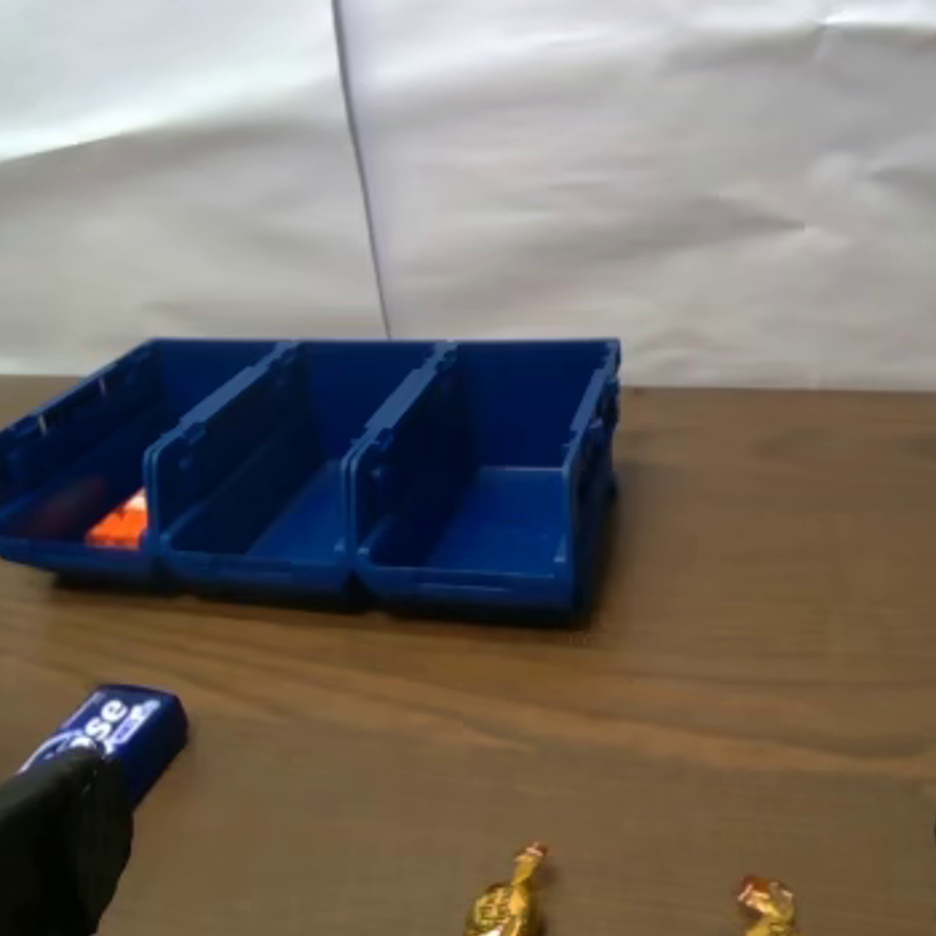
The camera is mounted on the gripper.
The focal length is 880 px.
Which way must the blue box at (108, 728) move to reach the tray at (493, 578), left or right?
right
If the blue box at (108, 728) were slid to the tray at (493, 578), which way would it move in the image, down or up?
up
